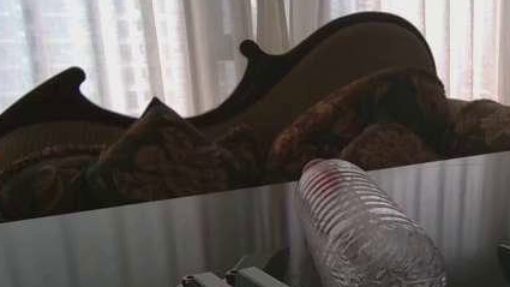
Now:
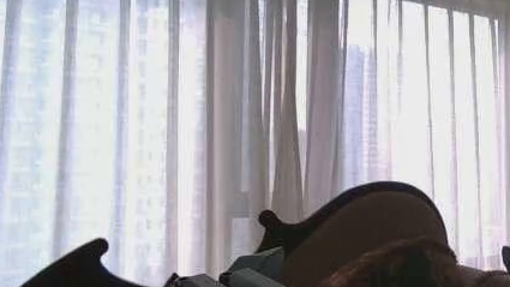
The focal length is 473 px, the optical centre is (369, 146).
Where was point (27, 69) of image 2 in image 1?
out of view
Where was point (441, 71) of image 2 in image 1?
out of view
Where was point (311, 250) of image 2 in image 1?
[296, 81]
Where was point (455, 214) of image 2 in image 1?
[446, 54]
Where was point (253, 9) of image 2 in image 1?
out of view
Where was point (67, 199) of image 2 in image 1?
[39, 37]
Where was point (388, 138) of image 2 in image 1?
out of view
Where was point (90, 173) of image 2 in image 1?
[59, 9]
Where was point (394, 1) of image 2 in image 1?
out of view
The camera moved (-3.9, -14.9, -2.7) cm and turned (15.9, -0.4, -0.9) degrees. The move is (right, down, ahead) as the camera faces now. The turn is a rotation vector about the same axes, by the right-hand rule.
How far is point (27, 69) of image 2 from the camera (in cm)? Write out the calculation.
Match in image 1: out of view, so can't triangulate
Depth by eye: about 190.9 cm
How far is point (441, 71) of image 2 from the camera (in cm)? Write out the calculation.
Match in image 1: out of view, so can't triangulate
Depth by eye: about 286.8 cm
